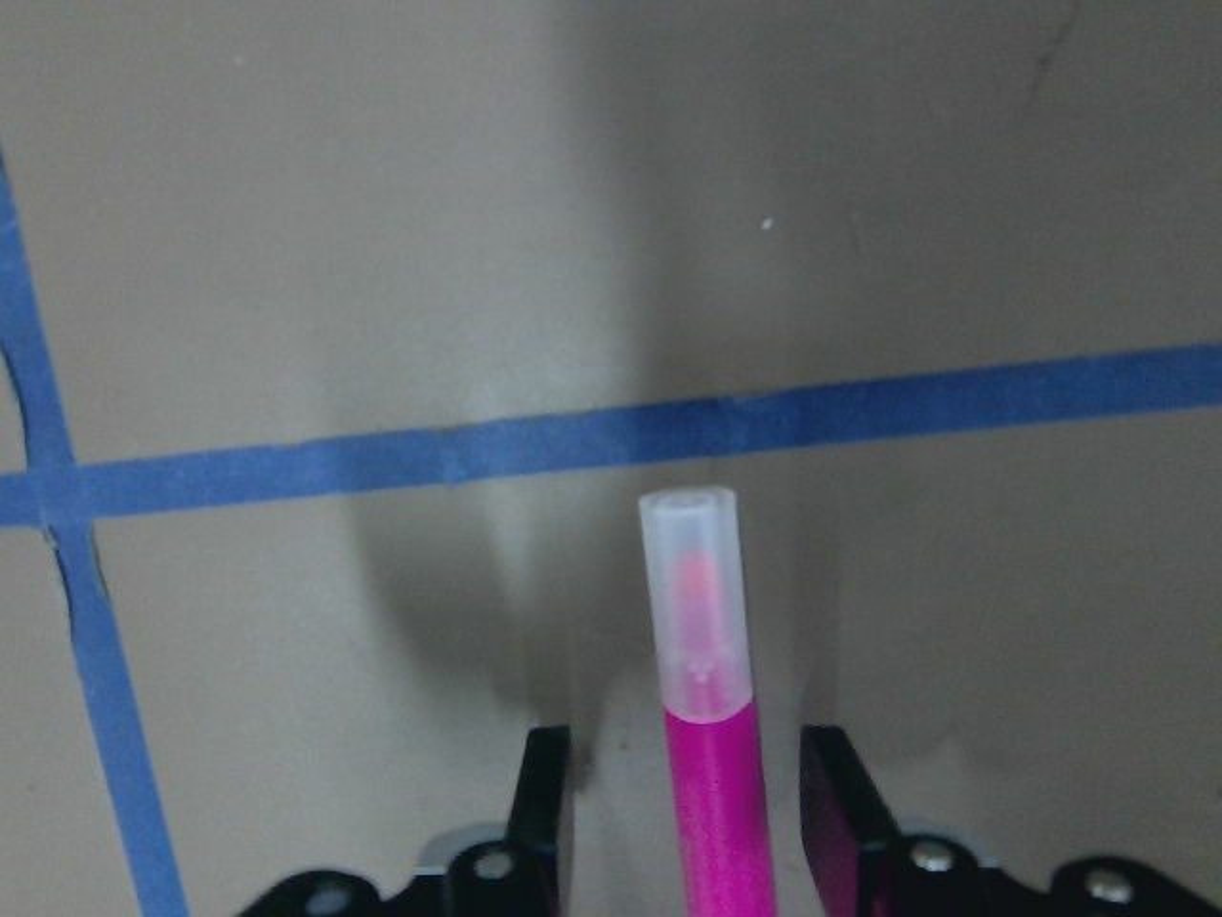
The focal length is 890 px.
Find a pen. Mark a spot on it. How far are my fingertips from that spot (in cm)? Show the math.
Where the fingertips would meet: at (684, 779), depth ≈ 16.0 cm
Pen: at (690, 524), depth ≈ 14.7 cm
Forward = object depth − fingertip depth = 14.7 − 16.0 = -1.3 cm
Right of the fingertips ≈ 0.0 cm
Down from the fingertips ≈ -4.7 cm
Straight-line distance = √(forward² + right² + down²) = √((-1.3)² + 0.0² + (-4.7)²) = 4.9 cm
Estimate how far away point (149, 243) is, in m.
0.15
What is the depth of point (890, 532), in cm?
15.0
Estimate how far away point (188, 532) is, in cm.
15.9
